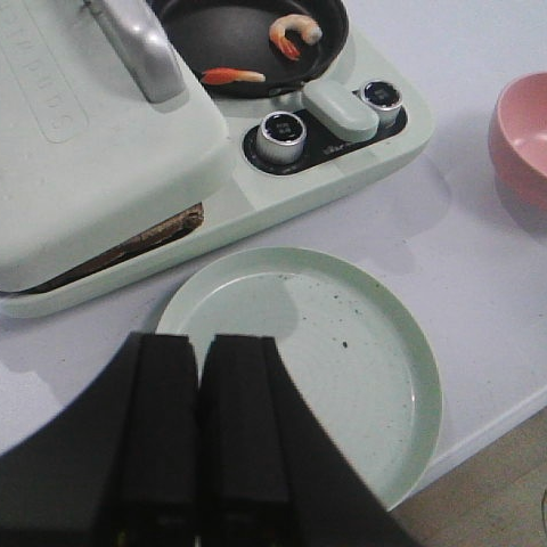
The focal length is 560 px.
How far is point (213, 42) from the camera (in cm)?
46.9
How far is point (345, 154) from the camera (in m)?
0.402
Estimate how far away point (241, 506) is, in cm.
7.0
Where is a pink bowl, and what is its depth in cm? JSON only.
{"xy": [527, 141], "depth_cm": 48.6}
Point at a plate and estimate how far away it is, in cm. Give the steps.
Location: (357, 356)
Edge pixels: (211, 263), (437, 436)
Size in pixels = √((437 - 211)² + (436 - 263)²) = 285 px
Actual size ≈ 17.8 cm
Distance = focal length × actual size / size in pixels = 560 × 17.8 / 285 = 35.0 cm
